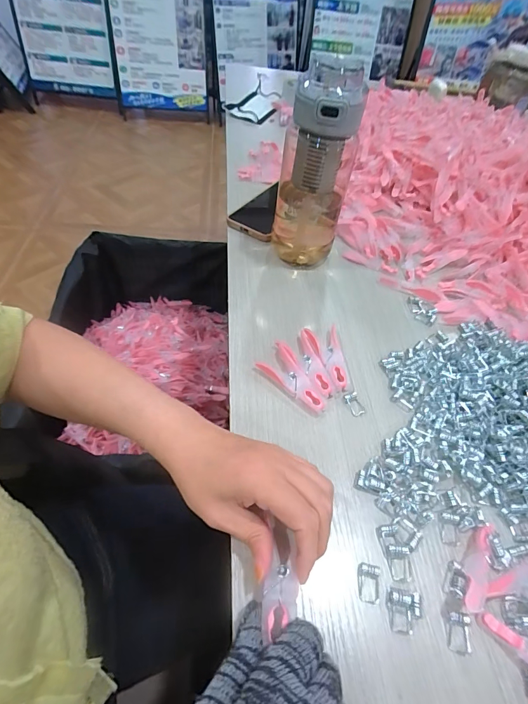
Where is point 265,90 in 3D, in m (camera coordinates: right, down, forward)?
(0.004, -0.636, 0.873)

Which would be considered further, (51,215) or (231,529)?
(51,215)

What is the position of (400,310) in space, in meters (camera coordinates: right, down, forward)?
(0.166, -0.051, 0.438)

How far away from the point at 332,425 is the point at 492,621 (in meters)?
0.17

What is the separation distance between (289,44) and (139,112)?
3.345ft

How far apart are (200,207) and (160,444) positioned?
5.769 ft

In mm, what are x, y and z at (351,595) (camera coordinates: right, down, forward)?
(61, 169, 252)

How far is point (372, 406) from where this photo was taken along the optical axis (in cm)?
35.1

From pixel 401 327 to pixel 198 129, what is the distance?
245.0cm

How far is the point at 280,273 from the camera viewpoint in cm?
46.6

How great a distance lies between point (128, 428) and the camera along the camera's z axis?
28.4 cm

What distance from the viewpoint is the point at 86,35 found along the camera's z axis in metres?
2.05

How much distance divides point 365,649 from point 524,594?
0.12m

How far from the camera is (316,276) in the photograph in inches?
18.51

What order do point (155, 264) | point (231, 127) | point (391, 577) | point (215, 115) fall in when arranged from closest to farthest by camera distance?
point (391, 577), point (231, 127), point (155, 264), point (215, 115)

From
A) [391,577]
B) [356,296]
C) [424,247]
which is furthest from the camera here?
[424,247]

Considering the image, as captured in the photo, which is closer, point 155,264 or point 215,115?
point 155,264

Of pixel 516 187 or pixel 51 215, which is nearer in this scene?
pixel 516 187

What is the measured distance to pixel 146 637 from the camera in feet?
1.33

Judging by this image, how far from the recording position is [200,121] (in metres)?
2.31

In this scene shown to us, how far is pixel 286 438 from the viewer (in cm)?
32.6

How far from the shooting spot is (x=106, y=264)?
3.585ft

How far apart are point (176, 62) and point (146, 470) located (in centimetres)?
237.1
